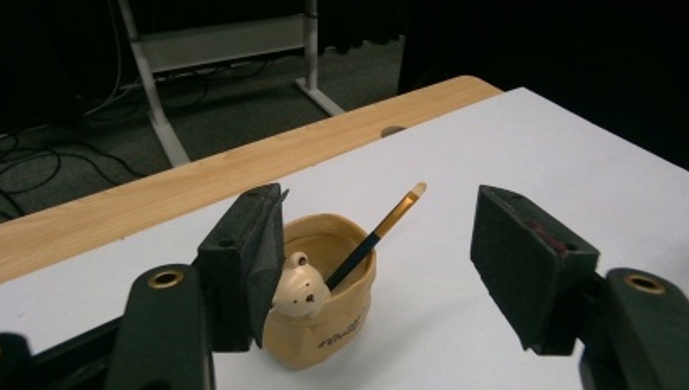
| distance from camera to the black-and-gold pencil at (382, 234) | 23cm. |
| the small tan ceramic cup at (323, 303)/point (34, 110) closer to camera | The small tan ceramic cup at (323, 303). |
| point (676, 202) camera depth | 40cm. |
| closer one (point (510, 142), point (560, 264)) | Point (560, 264). |
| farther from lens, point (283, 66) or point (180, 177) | Point (283, 66). |
